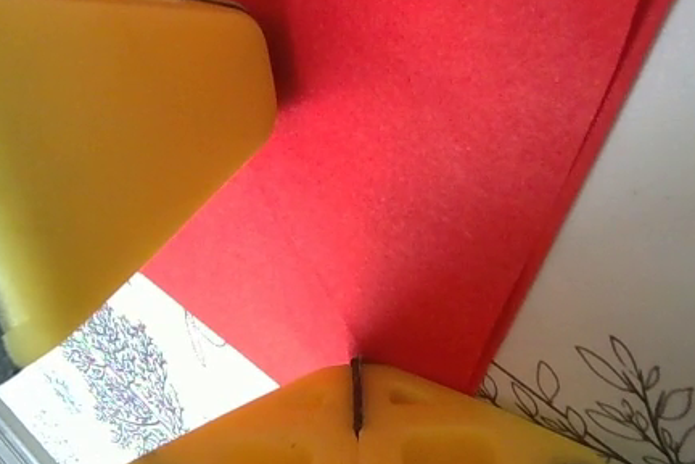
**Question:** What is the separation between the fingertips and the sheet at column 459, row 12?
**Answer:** About 6.0 centimetres.

